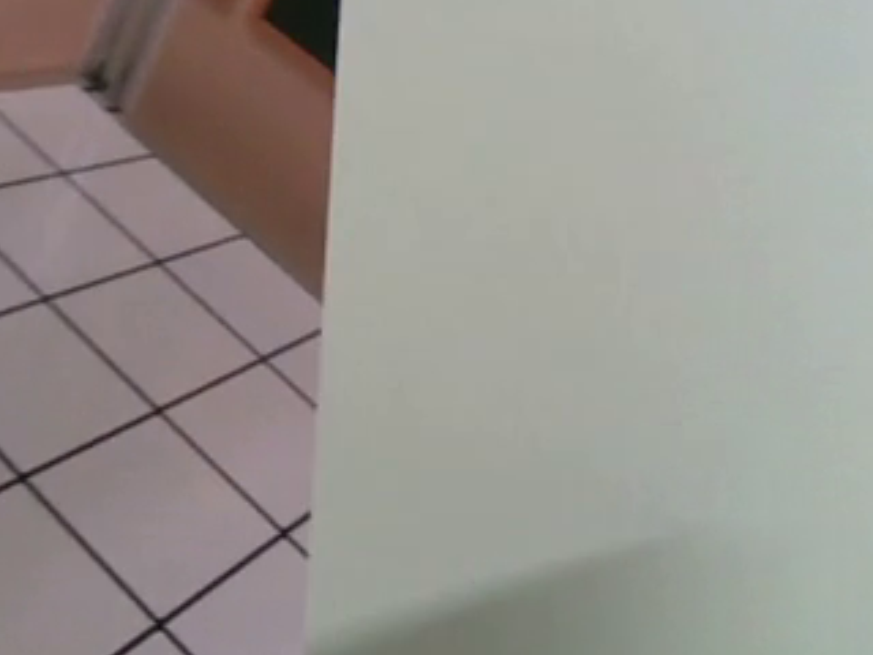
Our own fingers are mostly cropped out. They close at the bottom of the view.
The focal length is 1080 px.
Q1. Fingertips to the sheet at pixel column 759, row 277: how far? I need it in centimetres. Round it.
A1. About 6 centimetres.

